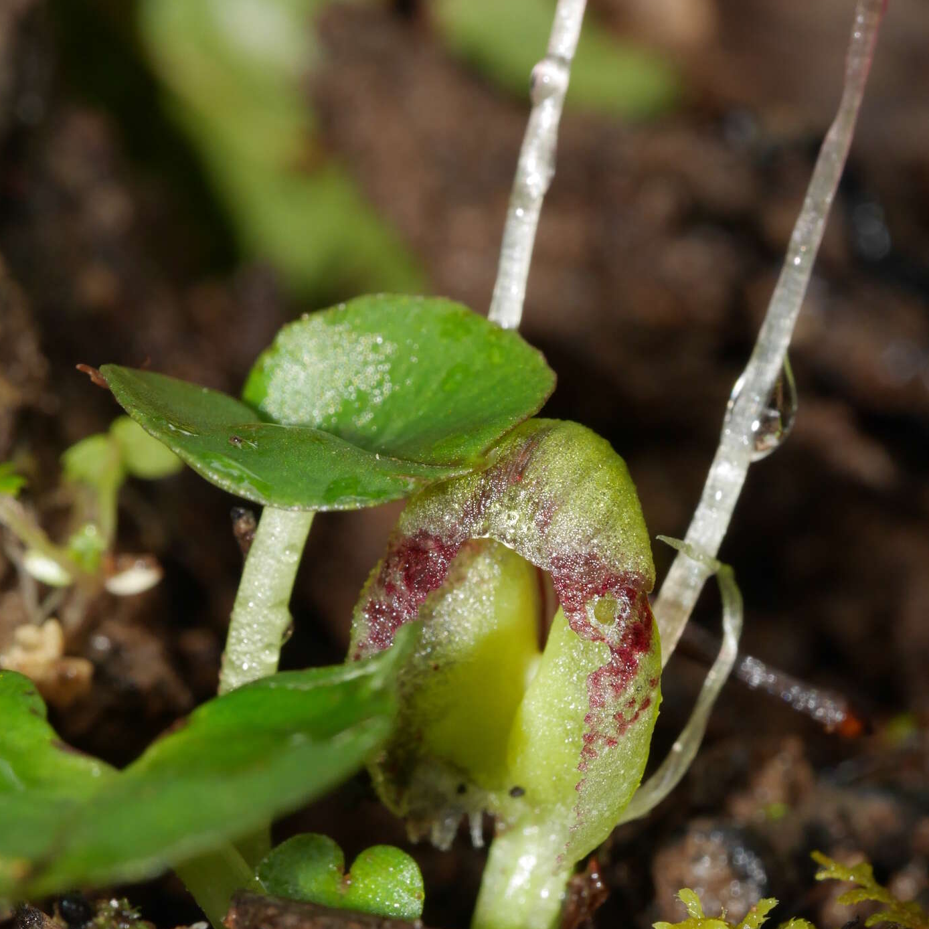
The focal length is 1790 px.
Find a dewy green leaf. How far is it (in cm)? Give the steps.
Location: (348, 403)
Edge pixels: (154, 436), (549, 370)
Apparent size = √((549 − 154)² + (436 − 370)²) = 400 px
Actual size ≈ 1.1 cm
Distance from the camera = focal length × actual size / apparent size = 1790 × 1.1 / 400 = 4.9 cm
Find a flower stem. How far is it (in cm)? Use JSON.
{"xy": [522, 893], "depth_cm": 5.2}
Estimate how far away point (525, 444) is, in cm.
4.9
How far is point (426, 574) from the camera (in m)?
0.05
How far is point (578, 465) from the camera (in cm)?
4.8
